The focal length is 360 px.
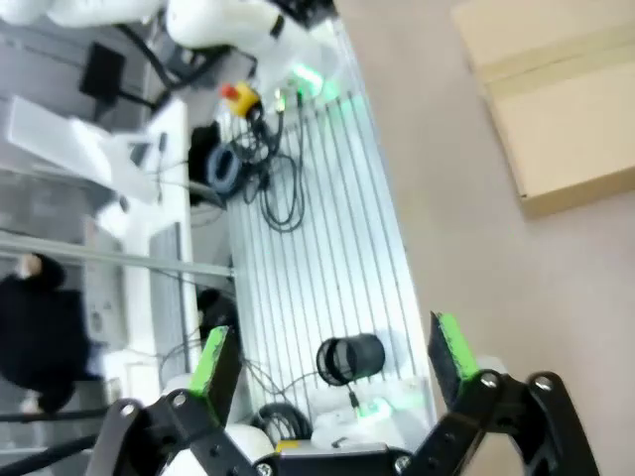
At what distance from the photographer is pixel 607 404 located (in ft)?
0.935

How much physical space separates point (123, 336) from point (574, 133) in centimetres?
112.2

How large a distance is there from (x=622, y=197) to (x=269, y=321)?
699 millimetres

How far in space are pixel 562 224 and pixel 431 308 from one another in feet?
0.634

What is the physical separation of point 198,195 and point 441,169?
2.139ft

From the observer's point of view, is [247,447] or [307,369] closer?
[247,447]

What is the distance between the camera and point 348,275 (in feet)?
2.238

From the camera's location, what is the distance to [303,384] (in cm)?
71.2

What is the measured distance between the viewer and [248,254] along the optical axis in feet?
2.795

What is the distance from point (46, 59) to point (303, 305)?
291.8cm

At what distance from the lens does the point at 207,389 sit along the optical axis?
0.362ft

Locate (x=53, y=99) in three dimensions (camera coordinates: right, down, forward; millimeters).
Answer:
(-2006, -1127, 2053)

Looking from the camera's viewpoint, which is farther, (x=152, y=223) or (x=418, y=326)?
(x=152, y=223)

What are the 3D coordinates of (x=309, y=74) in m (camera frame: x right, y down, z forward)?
(-0.018, -0.365, 0.703)

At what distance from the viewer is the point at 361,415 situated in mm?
535

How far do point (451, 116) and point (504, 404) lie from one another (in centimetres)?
43.9

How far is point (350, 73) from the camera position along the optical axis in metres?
0.703

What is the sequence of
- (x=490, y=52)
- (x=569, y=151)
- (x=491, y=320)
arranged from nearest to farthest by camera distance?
(x=569, y=151) < (x=490, y=52) < (x=491, y=320)

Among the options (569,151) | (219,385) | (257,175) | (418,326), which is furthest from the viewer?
(257,175)

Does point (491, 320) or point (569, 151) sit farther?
point (491, 320)

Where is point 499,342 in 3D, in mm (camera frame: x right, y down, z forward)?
(213, 111, 379)

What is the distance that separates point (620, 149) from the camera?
0.234m

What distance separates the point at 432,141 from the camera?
459mm
